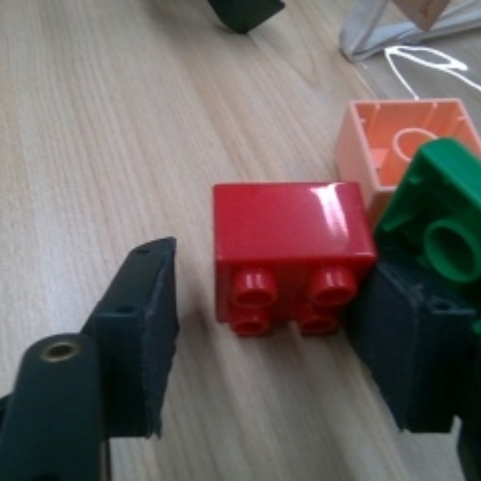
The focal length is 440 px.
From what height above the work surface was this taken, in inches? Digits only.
4.1

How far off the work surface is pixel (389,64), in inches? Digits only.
0.0

